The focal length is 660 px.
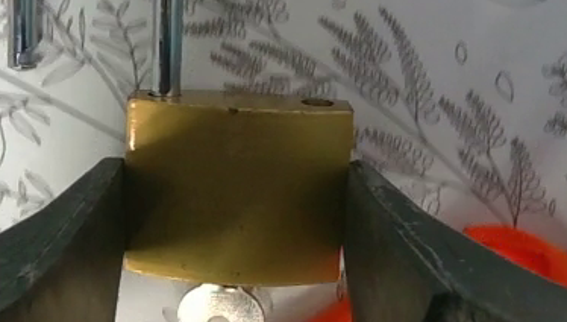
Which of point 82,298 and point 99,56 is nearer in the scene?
point 82,298

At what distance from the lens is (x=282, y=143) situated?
0.426ft

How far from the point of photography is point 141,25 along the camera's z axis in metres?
0.143

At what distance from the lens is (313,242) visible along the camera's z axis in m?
0.136

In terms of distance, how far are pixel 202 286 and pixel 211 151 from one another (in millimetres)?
33

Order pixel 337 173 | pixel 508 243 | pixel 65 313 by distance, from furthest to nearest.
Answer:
pixel 508 243
pixel 337 173
pixel 65 313

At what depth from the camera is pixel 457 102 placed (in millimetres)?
154

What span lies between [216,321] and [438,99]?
0.071 metres

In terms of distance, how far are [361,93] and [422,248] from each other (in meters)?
0.063

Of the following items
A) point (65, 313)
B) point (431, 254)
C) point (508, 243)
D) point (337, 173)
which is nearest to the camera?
point (65, 313)

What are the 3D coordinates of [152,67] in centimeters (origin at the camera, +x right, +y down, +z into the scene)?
(-2.9, -2.1, 14.4)

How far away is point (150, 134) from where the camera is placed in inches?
5.07

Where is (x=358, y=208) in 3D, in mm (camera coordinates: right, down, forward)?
(12, 8, 112)

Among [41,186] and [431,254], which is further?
[41,186]

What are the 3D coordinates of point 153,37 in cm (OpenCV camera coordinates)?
(-2.9, -2.7, 14.2)

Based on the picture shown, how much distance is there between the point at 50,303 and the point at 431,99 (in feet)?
0.344

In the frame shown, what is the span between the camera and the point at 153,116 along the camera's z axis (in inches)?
5.04

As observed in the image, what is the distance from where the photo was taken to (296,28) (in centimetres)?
14.6

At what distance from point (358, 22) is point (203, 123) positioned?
45mm

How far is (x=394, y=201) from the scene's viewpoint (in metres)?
0.117

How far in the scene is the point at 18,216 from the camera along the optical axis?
0.502 feet

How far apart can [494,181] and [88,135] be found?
0.096 meters
